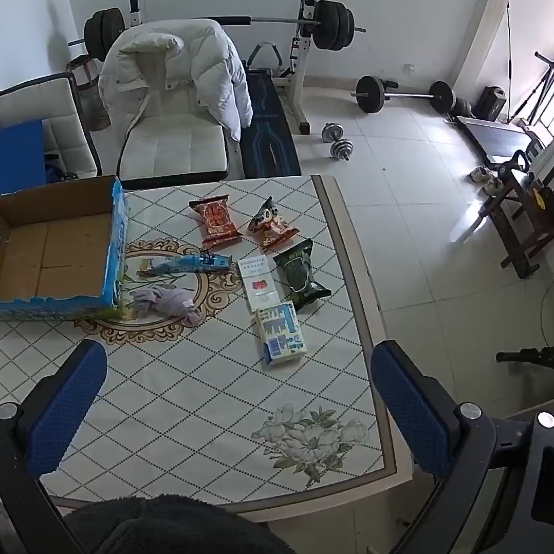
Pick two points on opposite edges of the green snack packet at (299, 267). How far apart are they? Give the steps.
Physical size ≈ 10.6 cm
Endpoints: (291, 247), (313, 301)
Apparent size = sqrt((313 - 291)^2 + (301 - 247)^2) = 58 px
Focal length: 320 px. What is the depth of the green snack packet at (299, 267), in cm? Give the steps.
Depth = focal length * physical size / apparent size = 320 * 10.6 / 58 = 58.5 cm
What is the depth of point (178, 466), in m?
0.41
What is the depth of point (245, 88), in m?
1.25
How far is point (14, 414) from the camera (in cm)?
6.5
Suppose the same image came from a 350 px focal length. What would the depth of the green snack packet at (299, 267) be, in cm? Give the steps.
Depth = focal length * physical size / apparent size = 350 * 10.6 / 58 = 64.0 cm
